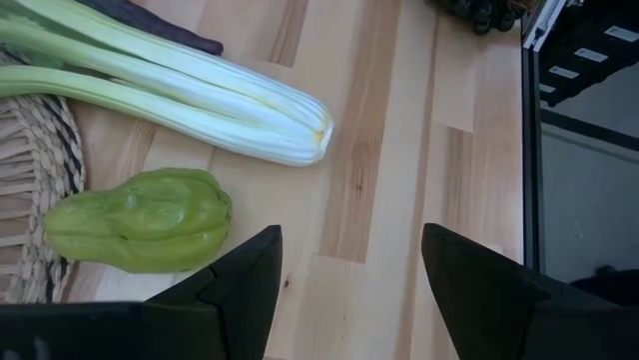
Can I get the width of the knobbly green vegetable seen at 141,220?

My estimate is 57 mm.

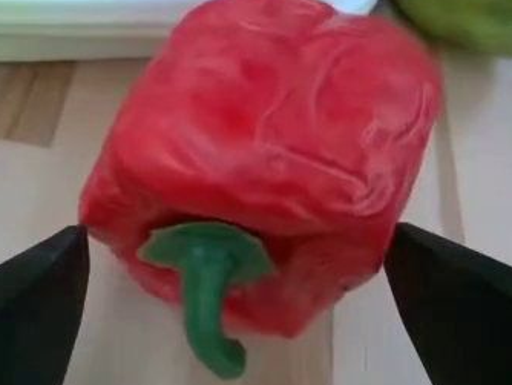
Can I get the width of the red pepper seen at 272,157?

My estimate is 54 mm.

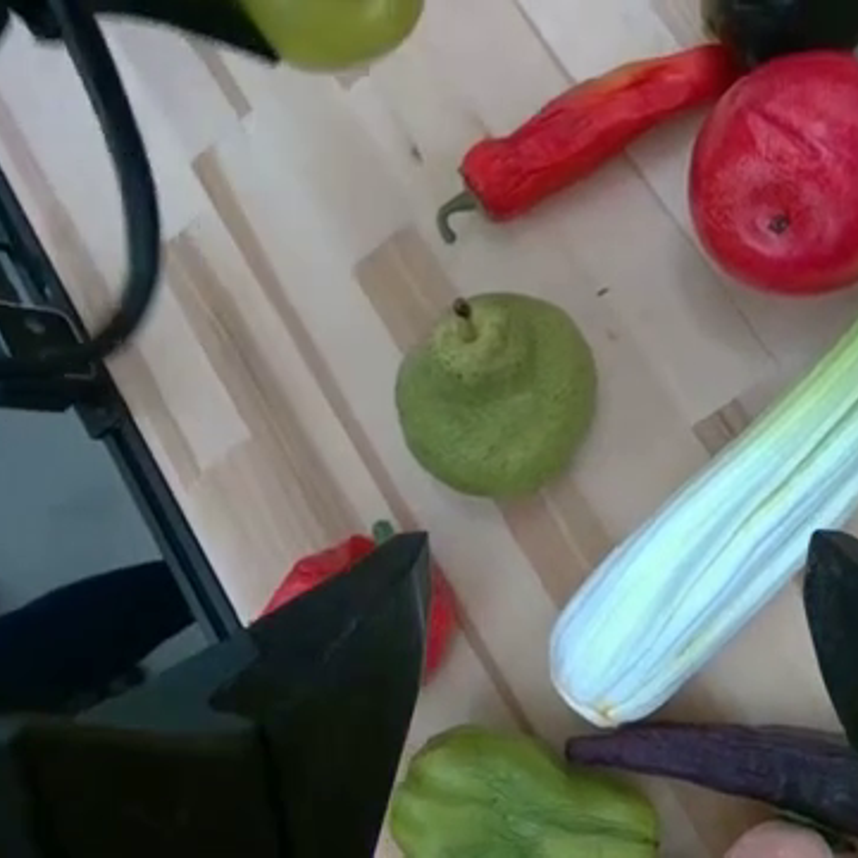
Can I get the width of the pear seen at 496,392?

My estimate is 79 mm.

